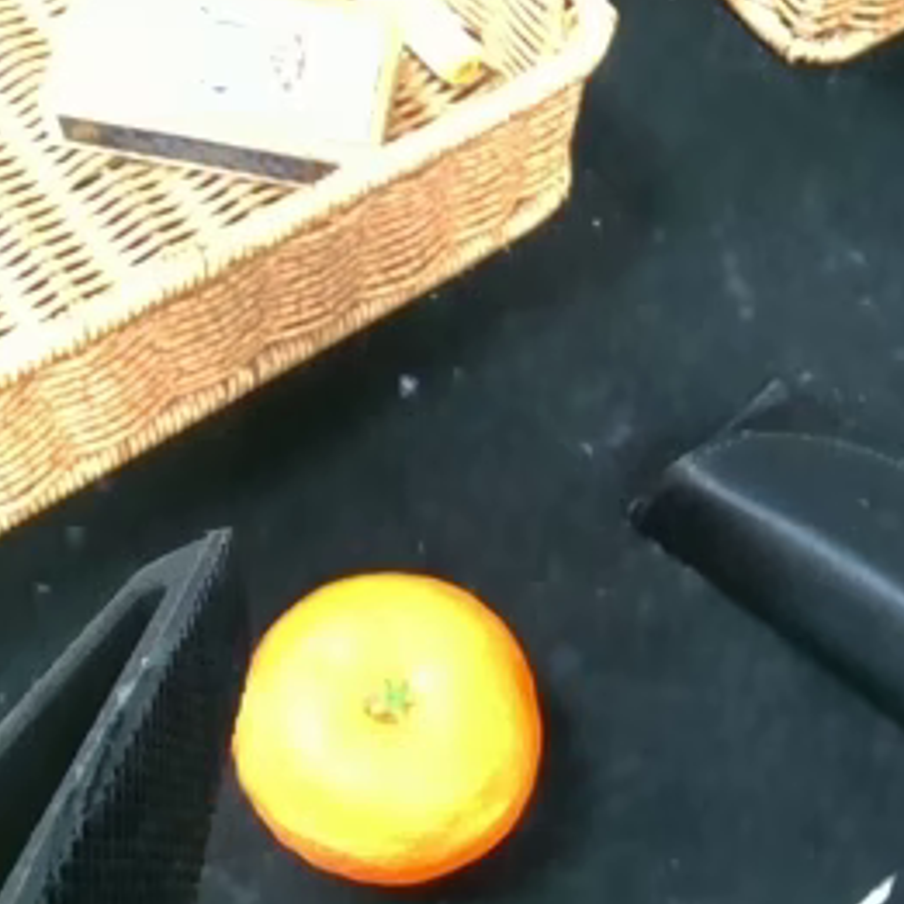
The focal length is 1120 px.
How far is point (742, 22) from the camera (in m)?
0.41
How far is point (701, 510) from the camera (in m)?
0.30
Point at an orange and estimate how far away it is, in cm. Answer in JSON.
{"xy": [389, 711], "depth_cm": 25.2}
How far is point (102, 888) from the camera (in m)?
0.09
